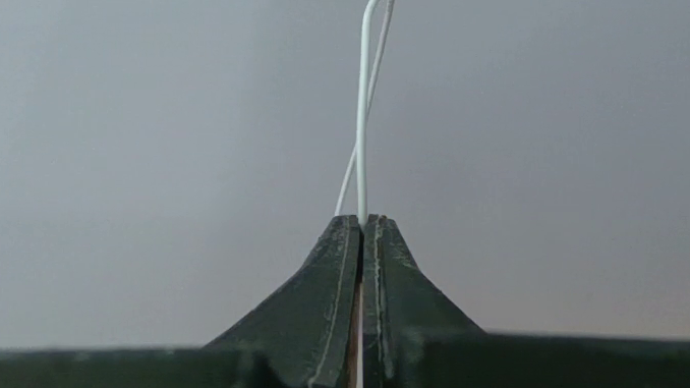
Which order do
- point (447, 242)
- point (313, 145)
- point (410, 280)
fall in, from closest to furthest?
point (410, 280)
point (313, 145)
point (447, 242)

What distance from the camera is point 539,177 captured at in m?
0.566

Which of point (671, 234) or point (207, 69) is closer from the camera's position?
point (207, 69)

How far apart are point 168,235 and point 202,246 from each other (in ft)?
0.099

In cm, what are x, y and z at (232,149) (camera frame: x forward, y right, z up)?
(52.8, -8.9, 3.6)

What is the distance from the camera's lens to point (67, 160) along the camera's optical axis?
0.522 m

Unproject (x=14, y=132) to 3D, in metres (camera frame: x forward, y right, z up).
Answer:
(0.508, -0.254, 0.048)

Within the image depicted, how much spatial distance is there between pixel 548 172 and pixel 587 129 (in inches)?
1.94

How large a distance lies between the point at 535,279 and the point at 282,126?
29.0 cm

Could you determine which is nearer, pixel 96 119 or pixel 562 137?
pixel 96 119

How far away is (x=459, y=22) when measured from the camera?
1.593ft

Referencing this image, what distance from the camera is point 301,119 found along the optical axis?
518 millimetres

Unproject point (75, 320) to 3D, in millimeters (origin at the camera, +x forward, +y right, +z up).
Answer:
(607, -244, -114)

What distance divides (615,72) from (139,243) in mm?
420

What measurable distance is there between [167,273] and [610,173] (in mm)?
400

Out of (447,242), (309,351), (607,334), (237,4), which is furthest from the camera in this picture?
(607,334)

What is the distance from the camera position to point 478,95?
51.8cm

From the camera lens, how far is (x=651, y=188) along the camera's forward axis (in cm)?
58.1

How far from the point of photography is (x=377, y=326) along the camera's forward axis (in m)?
0.086

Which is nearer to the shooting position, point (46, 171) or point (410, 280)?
point (410, 280)

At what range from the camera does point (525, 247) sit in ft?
1.988

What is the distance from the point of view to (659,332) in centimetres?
68.1

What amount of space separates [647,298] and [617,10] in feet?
1.021
